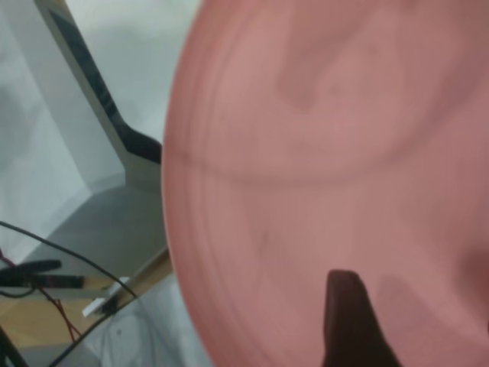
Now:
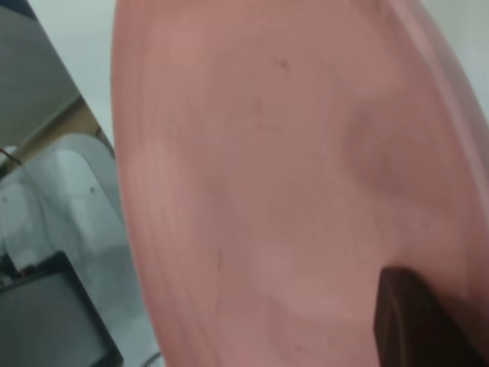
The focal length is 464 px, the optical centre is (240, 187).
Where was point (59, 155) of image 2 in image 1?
[172, 289]
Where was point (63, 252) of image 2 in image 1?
out of view
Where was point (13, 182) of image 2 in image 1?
[128, 314]
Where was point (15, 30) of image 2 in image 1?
[141, 175]
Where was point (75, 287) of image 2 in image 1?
out of view
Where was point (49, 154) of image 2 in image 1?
[163, 287]
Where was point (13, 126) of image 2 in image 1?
[129, 259]
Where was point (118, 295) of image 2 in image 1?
out of view
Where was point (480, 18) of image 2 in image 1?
out of view
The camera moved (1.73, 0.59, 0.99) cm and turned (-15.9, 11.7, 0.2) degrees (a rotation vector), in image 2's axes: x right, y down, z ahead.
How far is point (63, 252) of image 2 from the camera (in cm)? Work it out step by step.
Match in image 1: out of view, so can't triangulate
Depth ~ 72.6 cm
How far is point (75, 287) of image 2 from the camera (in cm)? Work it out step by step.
Match in image 1: out of view, so can't triangulate
Depth ~ 69.2 cm
